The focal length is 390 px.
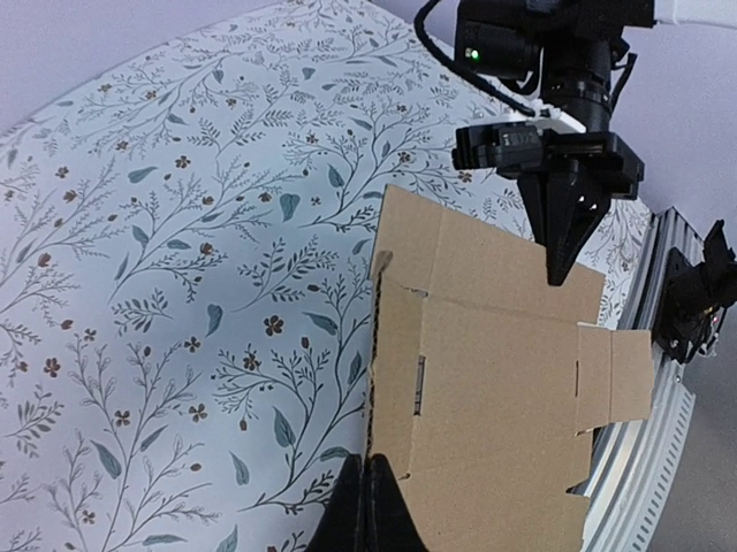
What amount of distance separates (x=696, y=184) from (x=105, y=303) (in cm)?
84.7

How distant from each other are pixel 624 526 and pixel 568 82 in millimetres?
419

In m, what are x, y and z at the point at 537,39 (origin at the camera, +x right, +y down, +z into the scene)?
(0.126, -0.169, 0.235)

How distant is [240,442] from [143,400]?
3.24 inches

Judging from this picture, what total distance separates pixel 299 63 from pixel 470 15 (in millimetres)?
311

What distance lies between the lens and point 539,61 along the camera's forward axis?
24.8 cm

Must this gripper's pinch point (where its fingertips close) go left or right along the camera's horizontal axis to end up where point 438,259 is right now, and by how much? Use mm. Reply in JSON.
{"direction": "right", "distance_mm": 37}

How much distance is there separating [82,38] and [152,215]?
0.28m

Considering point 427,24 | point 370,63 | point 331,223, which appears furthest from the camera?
point 427,24

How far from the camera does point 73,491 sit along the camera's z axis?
0.21 m

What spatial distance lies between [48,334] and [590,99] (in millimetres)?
462

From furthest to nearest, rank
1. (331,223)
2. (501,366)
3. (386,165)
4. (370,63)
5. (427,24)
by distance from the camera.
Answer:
1. (427,24)
2. (370,63)
3. (386,165)
4. (331,223)
5. (501,366)

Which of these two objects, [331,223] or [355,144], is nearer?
[331,223]

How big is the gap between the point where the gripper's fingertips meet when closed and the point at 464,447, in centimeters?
13.3

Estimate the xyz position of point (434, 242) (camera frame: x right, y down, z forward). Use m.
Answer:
(0.035, -0.014, 0.198)

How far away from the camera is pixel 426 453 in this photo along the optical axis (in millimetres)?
187

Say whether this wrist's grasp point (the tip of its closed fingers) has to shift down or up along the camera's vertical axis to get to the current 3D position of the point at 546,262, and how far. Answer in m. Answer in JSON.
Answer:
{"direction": "up", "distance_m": 0.057}

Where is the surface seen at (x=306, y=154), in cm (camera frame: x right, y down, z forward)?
(-6.2, -12.3, 40.5)

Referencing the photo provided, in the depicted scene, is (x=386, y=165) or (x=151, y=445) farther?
(x=386, y=165)

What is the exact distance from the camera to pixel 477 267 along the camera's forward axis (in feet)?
0.71

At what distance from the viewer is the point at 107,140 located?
358 millimetres

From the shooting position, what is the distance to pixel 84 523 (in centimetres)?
20.0

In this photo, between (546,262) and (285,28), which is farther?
(285,28)

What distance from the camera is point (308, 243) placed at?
0.35 metres

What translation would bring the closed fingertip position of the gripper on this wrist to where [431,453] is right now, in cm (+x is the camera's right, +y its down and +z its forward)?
(3.4, 4.4, 9.6)

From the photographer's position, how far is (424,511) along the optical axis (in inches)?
7.12

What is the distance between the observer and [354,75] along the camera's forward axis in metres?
0.49
